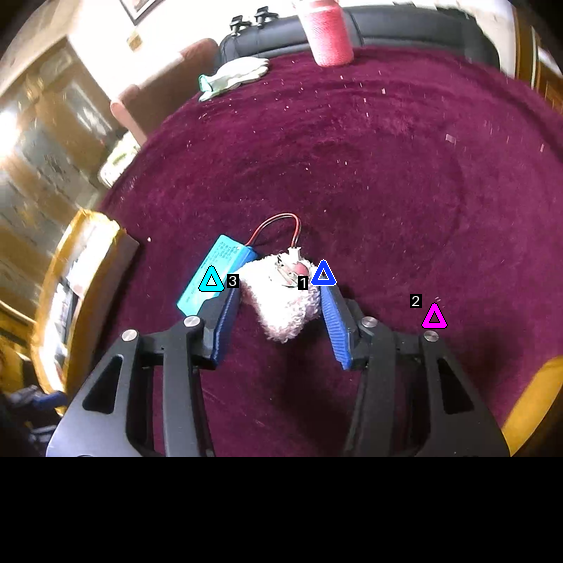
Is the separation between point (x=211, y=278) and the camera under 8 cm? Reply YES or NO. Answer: NO
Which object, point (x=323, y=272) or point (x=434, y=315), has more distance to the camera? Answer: Point (x=323, y=272) lies farther out.
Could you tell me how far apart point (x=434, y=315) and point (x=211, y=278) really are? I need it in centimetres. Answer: ~14.3 cm
